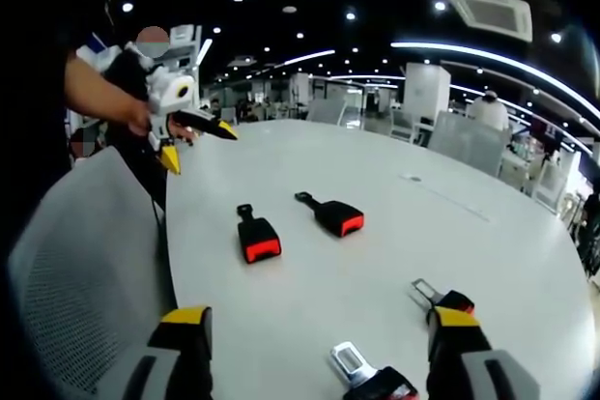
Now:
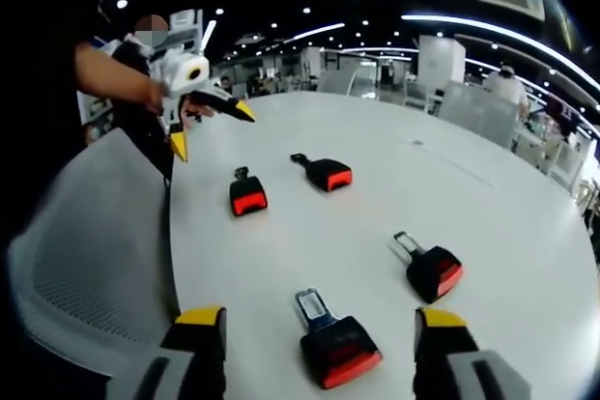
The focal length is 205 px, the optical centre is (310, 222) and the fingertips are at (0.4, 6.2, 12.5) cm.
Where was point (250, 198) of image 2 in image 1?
[264, 244]
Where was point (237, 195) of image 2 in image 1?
[249, 241]
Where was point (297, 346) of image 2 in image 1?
out of view
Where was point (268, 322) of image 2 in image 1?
[304, 381]
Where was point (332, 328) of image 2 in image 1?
[374, 381]
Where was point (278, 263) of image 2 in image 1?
[304, 317]
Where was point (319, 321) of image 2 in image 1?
[358, 374]
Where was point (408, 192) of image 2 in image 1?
[415, 234]
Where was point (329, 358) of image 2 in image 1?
out of view
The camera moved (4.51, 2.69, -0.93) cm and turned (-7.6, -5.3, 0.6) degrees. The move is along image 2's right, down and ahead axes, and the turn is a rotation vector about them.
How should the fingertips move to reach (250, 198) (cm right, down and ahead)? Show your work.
In image 1: (264, 244)
Lens distortion: small
Without the rotation = (264, 244) rotated by (7.6, 5.3, -0.6) degrees = (284, 217)
Shift in x = 284 - 250 = 34 px
Pixels from centre = 284 - 310 = -26 px
Depth = (focal length * move right - pixels from centre * move ahead) / shift = (205 * 4.51 - (-26) * (-0.93)) / 34 = (924.55 - 24.18) / 34 = 900.37 / 34 = 26.5 cm
Right of the camera ~ -8.0 cm
Down from the camera ~ -3.2 cm
From the fingertips = (right, down, depth) - fingertips = (-8.0, -3.2, 26.5) - (0.4, 6.2, 12.5) = (-8.4, -9.4, 14.0) cm
Would the fingertips close on that exact spot? no
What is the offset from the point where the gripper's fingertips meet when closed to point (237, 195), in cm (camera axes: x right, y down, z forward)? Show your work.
In image 1: (249, 241)
Lens distortion: too large to triangulate
Depth by eye ~ 26.1 cm
Right of the camera ~ -9.9 cm
Down from the camera ~ -3.6 cm
From the fingertips = (right, down, depth) - fingertips = (-9.9, -3.6, 26.1) - (0.4, 6.2, 12.5) = (-10.3, -9.8, 13.6) cm
Would the fingertips close on that exact spot? no
